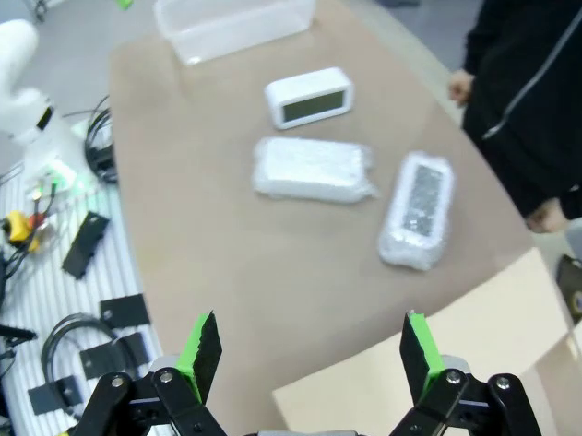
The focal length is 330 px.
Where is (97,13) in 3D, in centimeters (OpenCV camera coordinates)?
(-182.1, -194.2, 234.5)

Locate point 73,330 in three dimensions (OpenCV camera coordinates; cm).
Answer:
(-44.5, 22.7, 55.3)

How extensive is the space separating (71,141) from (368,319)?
718mm

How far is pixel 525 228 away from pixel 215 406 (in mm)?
547

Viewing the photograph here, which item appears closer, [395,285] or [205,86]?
[395,285]

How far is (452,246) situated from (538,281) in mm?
158

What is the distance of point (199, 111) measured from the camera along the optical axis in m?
0.575

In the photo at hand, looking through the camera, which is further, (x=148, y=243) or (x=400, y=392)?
(x=148, y=243)

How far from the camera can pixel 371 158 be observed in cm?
49.8

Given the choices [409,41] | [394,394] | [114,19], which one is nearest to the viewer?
[394,394]

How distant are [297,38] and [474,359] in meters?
0.671

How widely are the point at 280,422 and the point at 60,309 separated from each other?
526 millimetres

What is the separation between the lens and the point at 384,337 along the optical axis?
409 mm

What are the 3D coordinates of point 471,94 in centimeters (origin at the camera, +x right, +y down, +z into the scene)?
(40.7, -28.0, 64.3)

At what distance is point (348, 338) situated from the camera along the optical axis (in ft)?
1.351

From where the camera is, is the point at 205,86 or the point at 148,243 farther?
the point at 205,86

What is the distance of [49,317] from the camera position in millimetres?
567

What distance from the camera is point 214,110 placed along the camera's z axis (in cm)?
57.5

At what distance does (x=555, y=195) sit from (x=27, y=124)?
1.074m

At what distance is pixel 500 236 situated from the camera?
0.459 metres

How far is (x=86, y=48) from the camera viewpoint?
6.855 feet

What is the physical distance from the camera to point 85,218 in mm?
638

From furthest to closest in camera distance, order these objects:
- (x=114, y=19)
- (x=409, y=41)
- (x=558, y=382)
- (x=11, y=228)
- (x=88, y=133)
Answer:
1. (x=114, y=19)
2. (x=409, y=41)
3. (x=88, y=133)
4. (x=11, y=228)
5. (x=558, y=382)
